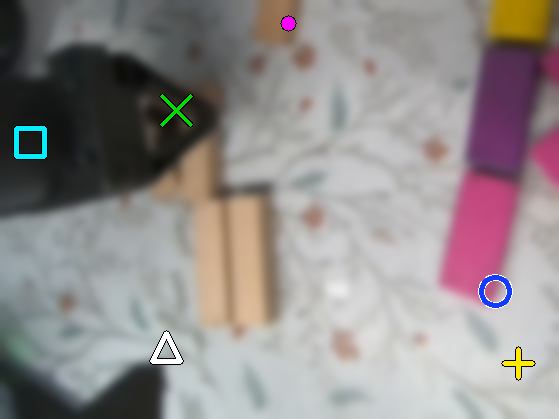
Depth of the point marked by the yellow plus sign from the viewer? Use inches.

9.2 inches

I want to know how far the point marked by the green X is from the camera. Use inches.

11.4 inches

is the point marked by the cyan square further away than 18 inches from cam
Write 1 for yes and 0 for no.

0

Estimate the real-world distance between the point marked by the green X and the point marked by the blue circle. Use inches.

8.0 inches

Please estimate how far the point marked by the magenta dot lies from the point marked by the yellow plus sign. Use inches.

8.9 inches

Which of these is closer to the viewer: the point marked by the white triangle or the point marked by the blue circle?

The point marked by the blue circle

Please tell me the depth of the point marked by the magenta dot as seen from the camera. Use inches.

11.3 inches

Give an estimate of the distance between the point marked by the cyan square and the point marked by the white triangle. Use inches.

7.6 inches

